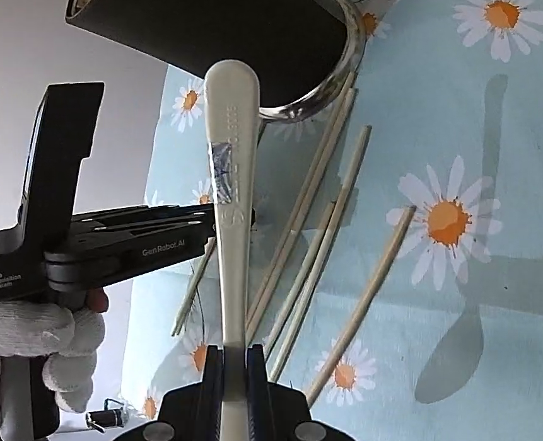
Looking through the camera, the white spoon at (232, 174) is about 4.3 inches away.
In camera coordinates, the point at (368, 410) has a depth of 7.6 inches.
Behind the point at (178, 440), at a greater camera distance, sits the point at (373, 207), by 5.7 inches.
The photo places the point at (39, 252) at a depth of 6.4 inches.
